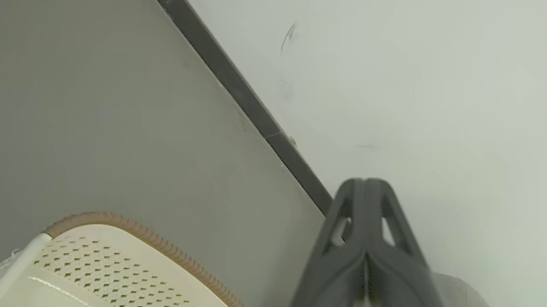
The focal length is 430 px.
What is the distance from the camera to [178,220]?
28.00 inches

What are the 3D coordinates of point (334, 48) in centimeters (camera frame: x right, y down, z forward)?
(10.5, -18.2, 72.7)

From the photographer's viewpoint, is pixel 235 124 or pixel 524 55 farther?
pixel 235 124

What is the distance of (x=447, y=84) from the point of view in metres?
0.693

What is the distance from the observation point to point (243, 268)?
78.9cm

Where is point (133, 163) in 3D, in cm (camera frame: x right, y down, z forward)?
(-19.7, 1.4, 67.9)

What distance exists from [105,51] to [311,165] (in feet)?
1.413

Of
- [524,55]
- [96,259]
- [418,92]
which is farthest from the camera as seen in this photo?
[418,92]

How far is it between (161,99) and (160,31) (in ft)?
0.421

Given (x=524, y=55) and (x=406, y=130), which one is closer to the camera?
(x=524, y=55)

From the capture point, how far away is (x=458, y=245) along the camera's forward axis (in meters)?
0.924

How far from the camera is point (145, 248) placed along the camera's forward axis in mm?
474

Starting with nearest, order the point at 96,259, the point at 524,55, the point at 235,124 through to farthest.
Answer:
the point at 96,259
the point at 524,55
the point at 235,124

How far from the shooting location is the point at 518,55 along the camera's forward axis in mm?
617

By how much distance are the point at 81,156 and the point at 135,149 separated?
0.081 m

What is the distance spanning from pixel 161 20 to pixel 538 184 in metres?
0.766

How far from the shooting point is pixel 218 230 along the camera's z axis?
0.770m

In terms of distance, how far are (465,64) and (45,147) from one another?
2.005ft

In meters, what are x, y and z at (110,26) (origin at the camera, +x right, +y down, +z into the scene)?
(-0.244, -0.196, 0.710)

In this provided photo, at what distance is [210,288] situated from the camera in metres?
0.500

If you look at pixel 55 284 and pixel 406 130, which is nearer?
pixel 55 284

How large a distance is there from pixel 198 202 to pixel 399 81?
0.398 meters

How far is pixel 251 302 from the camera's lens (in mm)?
770
